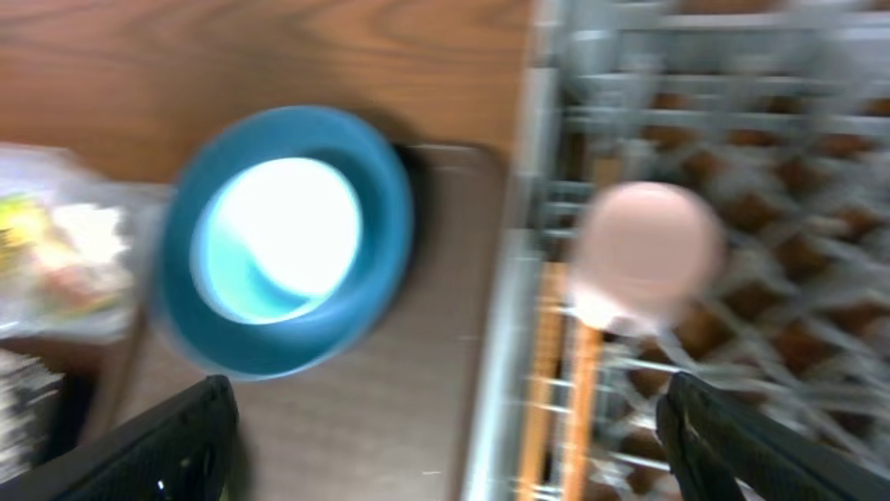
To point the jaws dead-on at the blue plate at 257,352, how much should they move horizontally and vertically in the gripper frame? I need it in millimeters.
The gripper should go 134 mm to the left and 133 mm down.

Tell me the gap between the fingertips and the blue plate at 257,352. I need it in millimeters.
Close to 269 mm.

